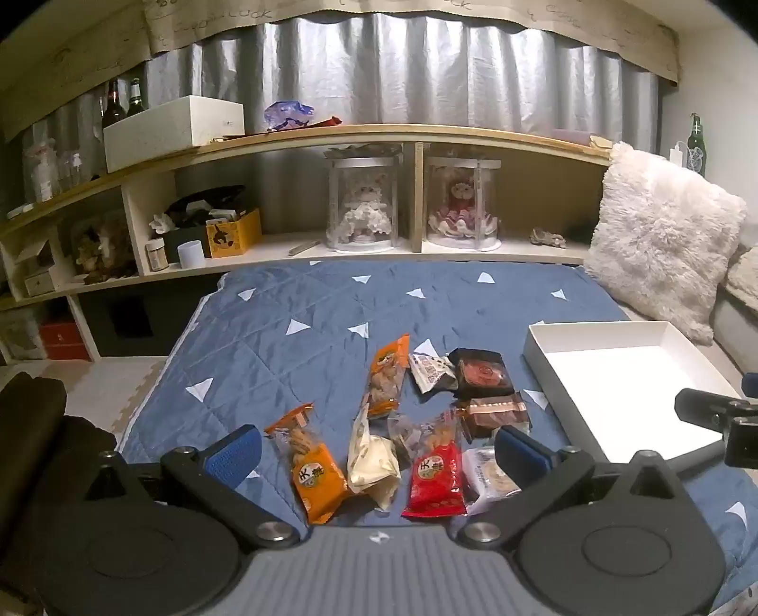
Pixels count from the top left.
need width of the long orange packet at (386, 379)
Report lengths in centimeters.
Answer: 4.4 centimeters
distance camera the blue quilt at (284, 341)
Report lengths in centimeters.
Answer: 51.0 centimeters
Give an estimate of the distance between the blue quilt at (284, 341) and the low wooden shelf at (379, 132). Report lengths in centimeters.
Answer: 45.4 centimeters
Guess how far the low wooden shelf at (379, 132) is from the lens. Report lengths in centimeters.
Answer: 61.5 centimeters
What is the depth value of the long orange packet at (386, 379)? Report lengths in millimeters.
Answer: 423 millimeters
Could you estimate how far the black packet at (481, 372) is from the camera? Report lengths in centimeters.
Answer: 43.7 centimeters
